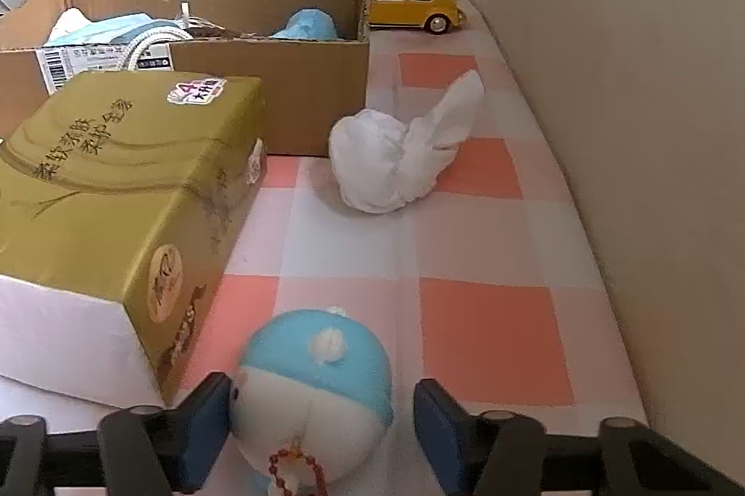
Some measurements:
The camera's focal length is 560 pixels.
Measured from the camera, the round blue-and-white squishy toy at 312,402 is 0.120 meters away.
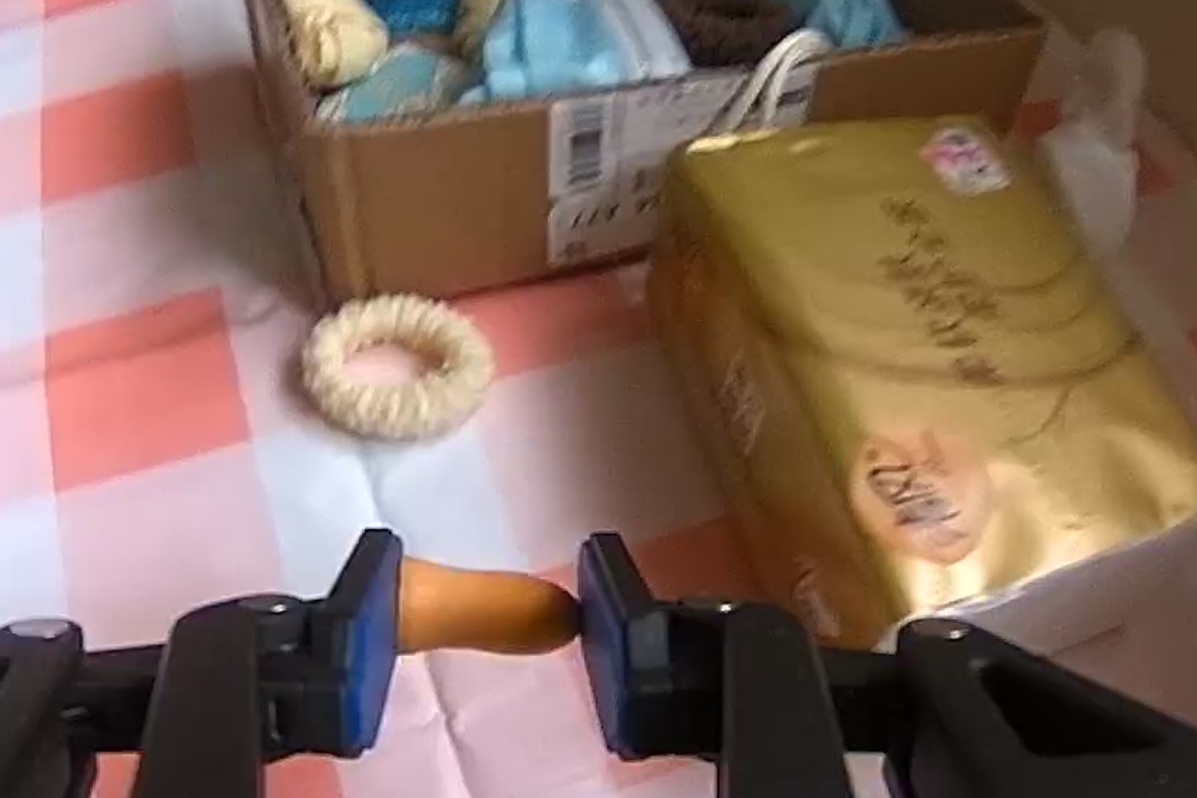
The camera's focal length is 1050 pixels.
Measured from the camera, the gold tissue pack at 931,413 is 0.199 meters away.
